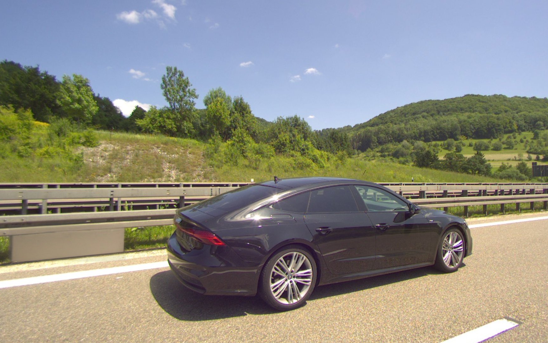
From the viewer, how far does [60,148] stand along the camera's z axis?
92.6ft

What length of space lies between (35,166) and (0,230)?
24.2 m

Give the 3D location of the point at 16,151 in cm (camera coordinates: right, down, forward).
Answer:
(-2085, -155, 2603)

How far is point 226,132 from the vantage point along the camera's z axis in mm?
53756

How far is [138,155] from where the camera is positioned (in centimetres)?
3089

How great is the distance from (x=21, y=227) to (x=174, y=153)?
2925cm

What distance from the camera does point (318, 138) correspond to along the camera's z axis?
73492mm

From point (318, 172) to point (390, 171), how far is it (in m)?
12.3

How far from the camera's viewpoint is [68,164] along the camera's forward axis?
2571 centimetres

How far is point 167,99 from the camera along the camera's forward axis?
179 feet

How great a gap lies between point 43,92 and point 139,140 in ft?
156

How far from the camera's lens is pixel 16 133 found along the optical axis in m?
28.0

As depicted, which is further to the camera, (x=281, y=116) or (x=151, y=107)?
(x=281, y=116)

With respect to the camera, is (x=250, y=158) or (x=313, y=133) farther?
(x=313, y=133)

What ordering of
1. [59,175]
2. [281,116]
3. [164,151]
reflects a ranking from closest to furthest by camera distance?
[59,175], [164,151], [281,116]

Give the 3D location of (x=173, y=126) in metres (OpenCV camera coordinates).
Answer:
(-16.57, -7.15, 51.81)

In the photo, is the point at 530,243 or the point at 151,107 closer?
the point at 530,243

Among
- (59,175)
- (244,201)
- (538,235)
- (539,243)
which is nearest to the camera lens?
(244,201)

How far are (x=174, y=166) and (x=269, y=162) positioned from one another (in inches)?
389

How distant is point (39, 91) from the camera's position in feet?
218

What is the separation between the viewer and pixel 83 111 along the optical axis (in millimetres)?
32906

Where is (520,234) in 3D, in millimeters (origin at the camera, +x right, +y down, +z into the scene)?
(6073, 1499, 7415)

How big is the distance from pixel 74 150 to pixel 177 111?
2635 centimetres
